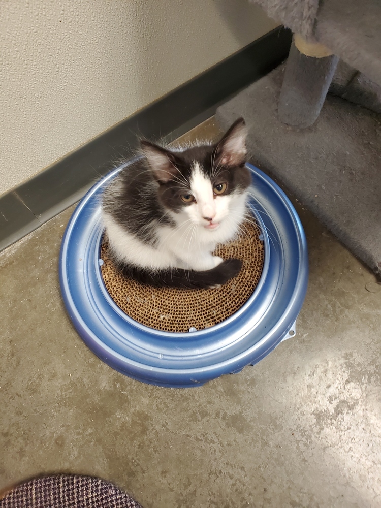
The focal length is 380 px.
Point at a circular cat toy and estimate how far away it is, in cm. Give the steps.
Position in the image: (183, 310)
Edges: (67, 310), (307, 263)
Apparent size = √((307 − 67)² + (310 − 263)²) = 245 px
Real size ≈ 39.7 cm
Distance from the camera = focal length × real size / apparent size = 380 × 39.7 / 245 = 61.6 cm
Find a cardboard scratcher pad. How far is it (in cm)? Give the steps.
Position in the image: (189, 300)
Edges: (122, 308), (260, 272)
Apparent size = √((260 − 122)² + (308 − 272)²) = 143 px
Real size ≈ 23.6 cm
Distance from the camera = focal length × real size / apparent size = 380 × 23.6 / 143 = 62.7 cm
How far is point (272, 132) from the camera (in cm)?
77.7
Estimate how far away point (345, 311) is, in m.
0.67
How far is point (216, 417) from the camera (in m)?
0.61
